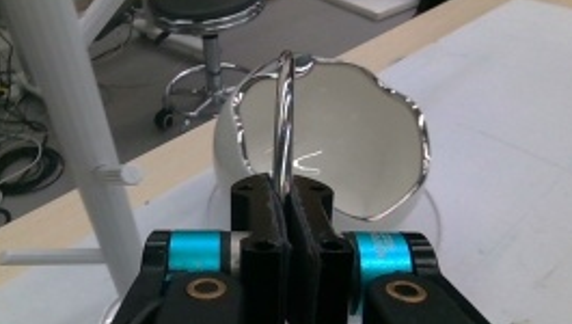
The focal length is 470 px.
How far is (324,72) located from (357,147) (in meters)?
0.06

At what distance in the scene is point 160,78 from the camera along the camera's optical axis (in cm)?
182.9

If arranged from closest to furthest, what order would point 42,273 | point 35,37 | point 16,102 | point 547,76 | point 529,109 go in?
point 35,37 < point 42,273 < point 529,109 < point 547,76 < point 16,102

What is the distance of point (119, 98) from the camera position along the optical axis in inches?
67.56

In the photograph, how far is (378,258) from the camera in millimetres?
83

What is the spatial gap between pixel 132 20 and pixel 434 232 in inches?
84.02

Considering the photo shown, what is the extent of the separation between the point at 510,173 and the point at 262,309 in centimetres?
37.3

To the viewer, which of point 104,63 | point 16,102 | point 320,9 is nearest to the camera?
point 16,102

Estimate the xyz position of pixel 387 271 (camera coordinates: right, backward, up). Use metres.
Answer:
(0.017, -0.082, -0.019)

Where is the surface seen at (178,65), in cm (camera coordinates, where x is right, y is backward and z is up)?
(-44.3, -189.9, 39.1)

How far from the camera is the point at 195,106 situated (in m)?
1.60

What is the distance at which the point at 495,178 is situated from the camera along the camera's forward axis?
1.306 feet

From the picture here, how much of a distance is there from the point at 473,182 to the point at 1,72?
192.6 cm

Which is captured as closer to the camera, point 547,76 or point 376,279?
point 376,279

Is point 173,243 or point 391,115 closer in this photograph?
point 173,243

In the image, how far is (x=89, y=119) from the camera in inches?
6.73

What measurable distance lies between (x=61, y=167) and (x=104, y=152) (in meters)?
1.36

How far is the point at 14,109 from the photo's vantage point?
1.59 m

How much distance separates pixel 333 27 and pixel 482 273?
199.2 cm

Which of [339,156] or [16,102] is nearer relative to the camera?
[339,156]

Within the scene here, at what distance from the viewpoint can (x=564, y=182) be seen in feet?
1.30

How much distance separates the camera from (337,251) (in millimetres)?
79

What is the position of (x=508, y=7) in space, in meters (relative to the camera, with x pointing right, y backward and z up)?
(0.289, -0.667, 0.202)
